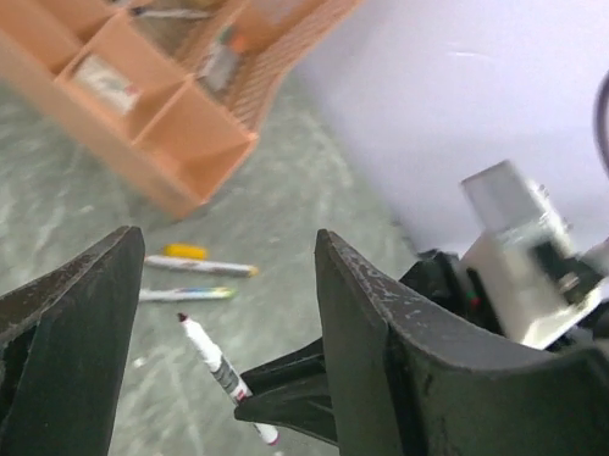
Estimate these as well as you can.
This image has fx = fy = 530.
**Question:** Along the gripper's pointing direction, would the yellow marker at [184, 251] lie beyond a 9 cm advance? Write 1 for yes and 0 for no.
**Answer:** 1

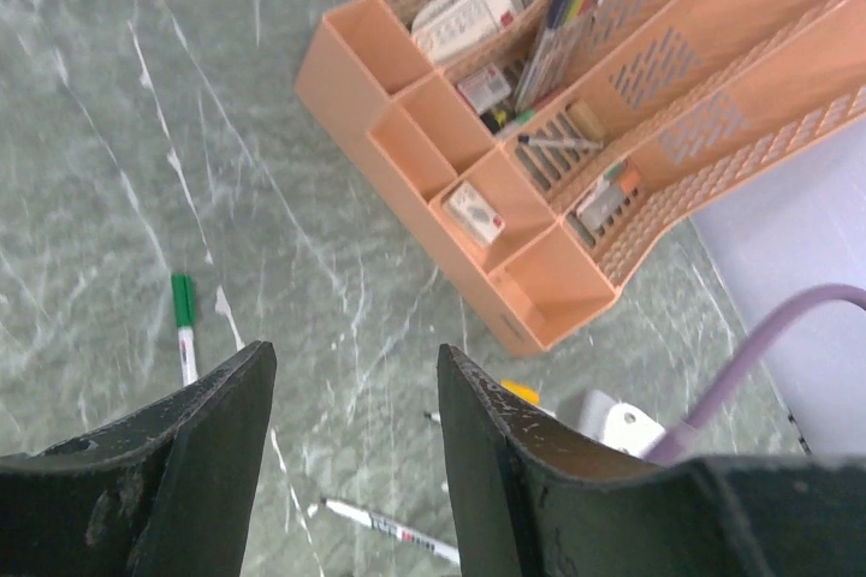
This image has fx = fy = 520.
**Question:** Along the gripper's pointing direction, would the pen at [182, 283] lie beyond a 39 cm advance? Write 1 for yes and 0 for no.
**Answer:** 0

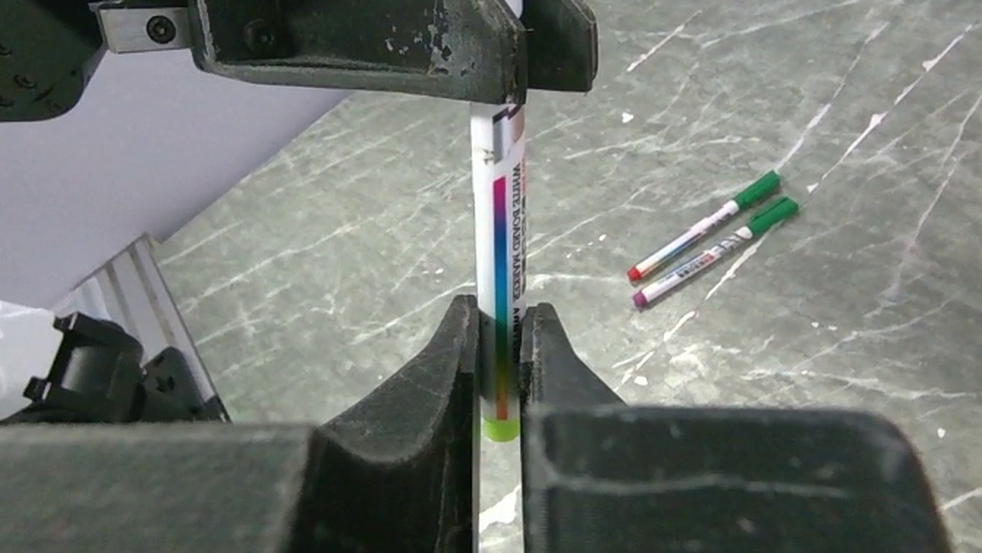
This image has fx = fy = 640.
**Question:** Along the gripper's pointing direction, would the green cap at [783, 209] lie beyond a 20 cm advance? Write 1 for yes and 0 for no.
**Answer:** 1

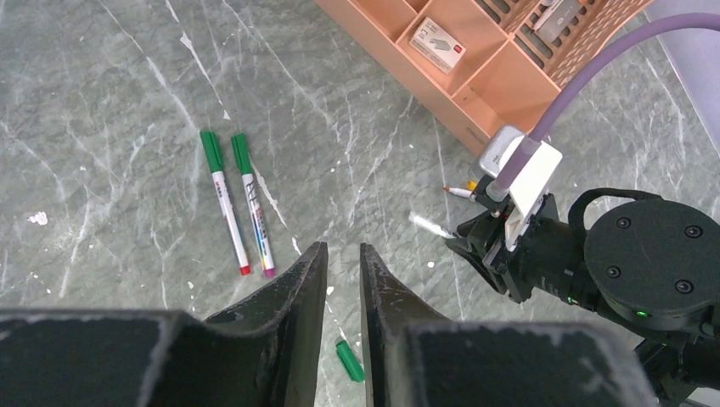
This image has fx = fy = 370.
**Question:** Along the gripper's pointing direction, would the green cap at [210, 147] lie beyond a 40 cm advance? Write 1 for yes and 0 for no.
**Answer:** 0

